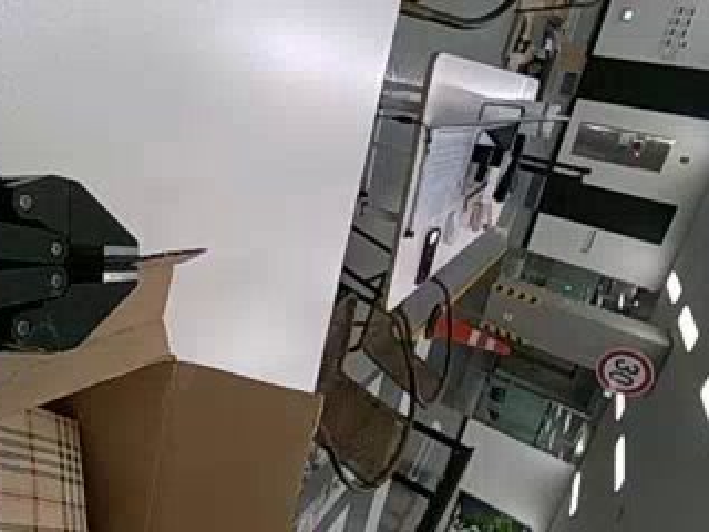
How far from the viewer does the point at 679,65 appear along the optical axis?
8.283m

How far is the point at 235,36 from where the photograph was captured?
0.331 metres

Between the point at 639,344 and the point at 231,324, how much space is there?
26.501 feet

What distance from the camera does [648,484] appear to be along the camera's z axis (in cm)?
575.7

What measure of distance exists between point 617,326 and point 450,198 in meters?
7.142

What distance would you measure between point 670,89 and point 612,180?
1.727 meters

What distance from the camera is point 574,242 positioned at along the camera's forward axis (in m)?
9.722

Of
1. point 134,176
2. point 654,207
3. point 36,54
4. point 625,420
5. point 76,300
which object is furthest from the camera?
point 654,207

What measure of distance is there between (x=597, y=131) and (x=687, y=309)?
3855mm

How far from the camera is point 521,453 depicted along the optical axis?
915.2 cm

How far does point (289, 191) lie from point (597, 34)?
1027.6 cm

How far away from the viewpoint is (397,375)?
2049 millimetres

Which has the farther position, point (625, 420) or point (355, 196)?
point (625, 420)

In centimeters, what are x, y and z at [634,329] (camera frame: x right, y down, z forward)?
(419.4, 95.0, 737.8)

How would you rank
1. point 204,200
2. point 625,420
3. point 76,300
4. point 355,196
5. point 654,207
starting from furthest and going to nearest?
point 654,207 > point 625,420 > point 355,196 > point 204,200 > point 76,300

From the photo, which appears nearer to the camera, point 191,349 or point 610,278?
point 191,349

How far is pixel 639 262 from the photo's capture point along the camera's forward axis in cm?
928.7

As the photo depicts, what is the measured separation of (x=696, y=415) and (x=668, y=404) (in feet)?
3.409

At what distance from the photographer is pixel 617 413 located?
8.401 meters

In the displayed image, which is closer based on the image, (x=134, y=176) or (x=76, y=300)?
(x=76, y=300)

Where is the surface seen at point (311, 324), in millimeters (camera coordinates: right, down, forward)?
(-53, 71, 581)

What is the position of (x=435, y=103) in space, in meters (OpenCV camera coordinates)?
(0.170, -0.347, 1.027)

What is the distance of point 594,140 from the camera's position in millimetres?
9219
